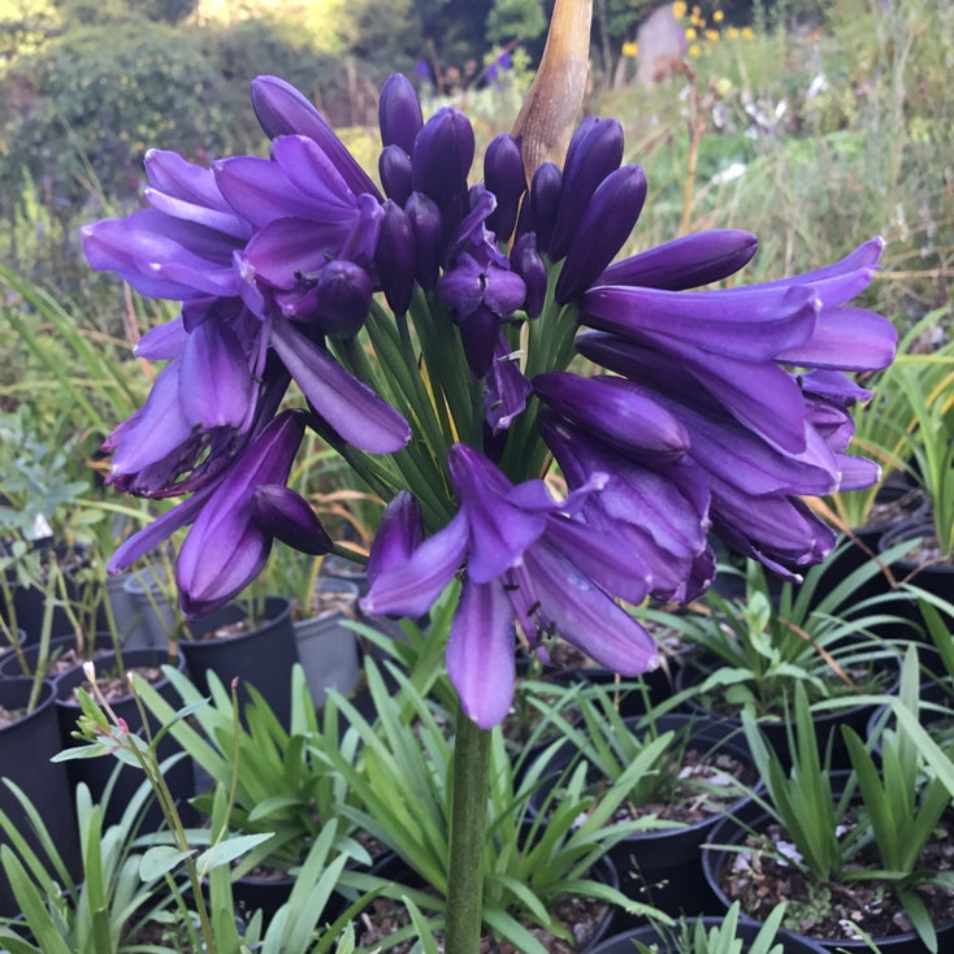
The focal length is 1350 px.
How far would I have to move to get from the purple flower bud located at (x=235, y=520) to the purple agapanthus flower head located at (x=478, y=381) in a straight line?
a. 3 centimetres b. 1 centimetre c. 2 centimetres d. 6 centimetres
d
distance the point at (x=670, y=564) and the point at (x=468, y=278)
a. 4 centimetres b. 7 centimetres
b
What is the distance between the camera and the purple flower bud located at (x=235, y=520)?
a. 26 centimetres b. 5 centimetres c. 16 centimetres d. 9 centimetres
a
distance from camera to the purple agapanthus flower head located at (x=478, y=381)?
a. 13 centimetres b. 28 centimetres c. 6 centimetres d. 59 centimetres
b
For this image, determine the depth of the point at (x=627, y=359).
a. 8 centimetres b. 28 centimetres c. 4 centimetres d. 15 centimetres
b
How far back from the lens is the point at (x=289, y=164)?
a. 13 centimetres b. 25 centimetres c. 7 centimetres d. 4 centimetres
b
